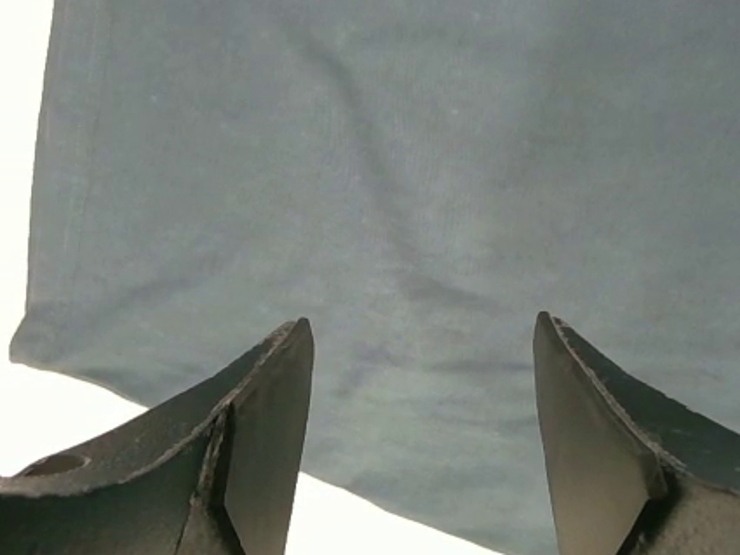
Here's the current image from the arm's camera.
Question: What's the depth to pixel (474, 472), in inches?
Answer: 12.5 in.

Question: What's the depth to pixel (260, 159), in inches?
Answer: 11.9 in.

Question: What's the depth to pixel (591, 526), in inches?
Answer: 3.8 in.

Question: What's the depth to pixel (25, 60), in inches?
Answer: 12.6 in.

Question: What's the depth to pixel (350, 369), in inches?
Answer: 12.6 in.

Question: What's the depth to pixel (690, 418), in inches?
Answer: 3.5 in.

